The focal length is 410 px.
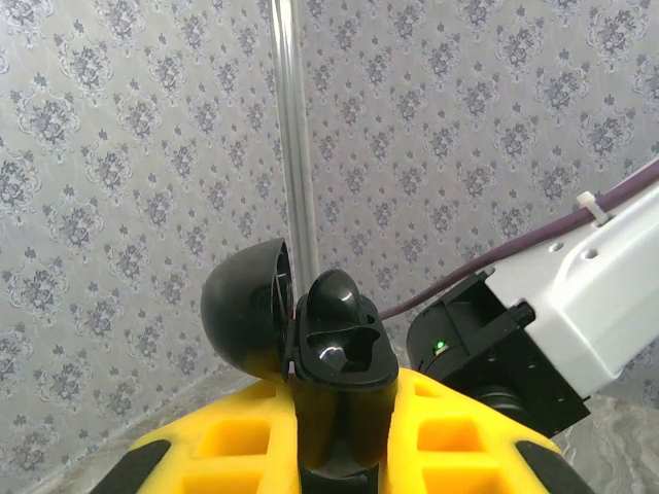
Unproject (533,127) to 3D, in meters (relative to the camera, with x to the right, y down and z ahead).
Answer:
(0.296, -0.179, 0.596)

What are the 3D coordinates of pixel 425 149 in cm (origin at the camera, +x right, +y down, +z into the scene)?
(15.7, -16.9, 69.6)

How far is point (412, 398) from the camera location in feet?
0.242

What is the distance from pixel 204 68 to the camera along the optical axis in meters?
0.653

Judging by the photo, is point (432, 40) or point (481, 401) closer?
point (481, 401)

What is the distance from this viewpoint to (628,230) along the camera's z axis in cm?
16.9

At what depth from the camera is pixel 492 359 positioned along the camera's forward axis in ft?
0.572

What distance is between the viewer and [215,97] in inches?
26.70

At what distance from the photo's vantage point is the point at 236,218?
742 millimetres

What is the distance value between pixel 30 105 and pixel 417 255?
0.615m

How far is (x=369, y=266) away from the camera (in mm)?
826

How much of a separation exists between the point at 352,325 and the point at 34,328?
21.65 inches

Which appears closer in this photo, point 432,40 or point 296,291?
point 432,40

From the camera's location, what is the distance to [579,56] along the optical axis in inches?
21.42

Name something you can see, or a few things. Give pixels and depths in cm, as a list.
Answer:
- black charging case [345, 350]: 8.6 cm

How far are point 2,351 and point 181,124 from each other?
38.4 centimetres

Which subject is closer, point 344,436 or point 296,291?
point 344,436

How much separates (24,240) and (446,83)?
24.76 inches
